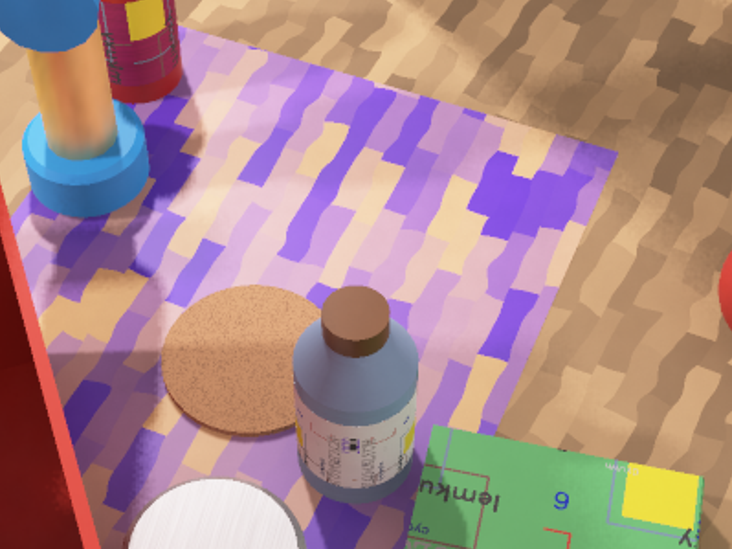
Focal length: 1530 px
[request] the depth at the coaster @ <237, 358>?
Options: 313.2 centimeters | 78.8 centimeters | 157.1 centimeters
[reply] 78.8 centimeters
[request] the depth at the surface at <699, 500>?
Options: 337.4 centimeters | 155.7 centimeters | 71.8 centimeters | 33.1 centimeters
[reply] 71.8 centimeters
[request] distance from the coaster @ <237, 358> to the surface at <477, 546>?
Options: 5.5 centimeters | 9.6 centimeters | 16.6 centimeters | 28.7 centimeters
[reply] 16.6 centimeters
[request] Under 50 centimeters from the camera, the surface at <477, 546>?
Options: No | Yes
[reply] No
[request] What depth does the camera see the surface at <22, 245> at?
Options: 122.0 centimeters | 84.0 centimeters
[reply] 84.0 centimeters
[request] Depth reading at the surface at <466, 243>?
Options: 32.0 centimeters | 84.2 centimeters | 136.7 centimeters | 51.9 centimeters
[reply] 84.2 centimeters
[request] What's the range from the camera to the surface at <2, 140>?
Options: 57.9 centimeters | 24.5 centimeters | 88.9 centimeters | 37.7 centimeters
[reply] 88.9 centimeters
